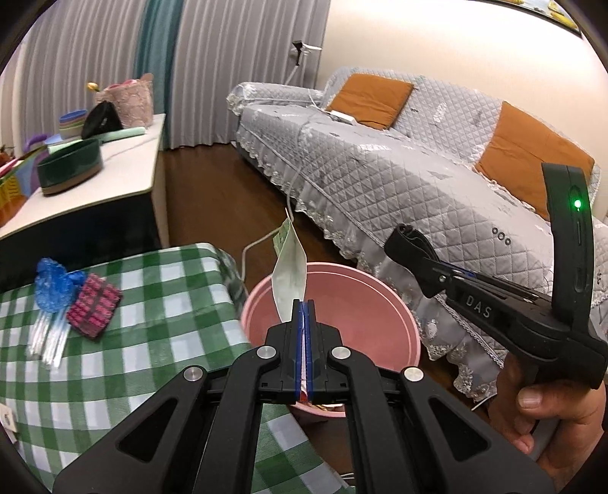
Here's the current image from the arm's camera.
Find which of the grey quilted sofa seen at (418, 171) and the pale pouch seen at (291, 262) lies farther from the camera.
the grey quilted sofa
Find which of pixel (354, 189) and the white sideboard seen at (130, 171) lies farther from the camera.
pixel (354, 189)
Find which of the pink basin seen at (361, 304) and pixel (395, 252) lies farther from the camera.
the pink basin seen at (361, 304)
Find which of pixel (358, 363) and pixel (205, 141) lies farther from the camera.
pixel (205, 141)
